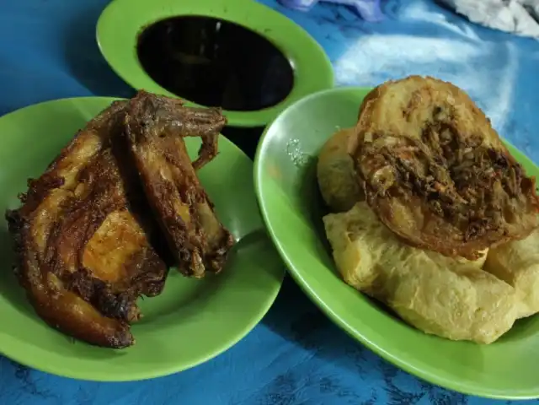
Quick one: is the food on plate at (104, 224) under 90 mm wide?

no

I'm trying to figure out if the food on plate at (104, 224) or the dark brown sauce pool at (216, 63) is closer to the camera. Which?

the food on plate

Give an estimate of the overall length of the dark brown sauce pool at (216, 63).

about 128 mm

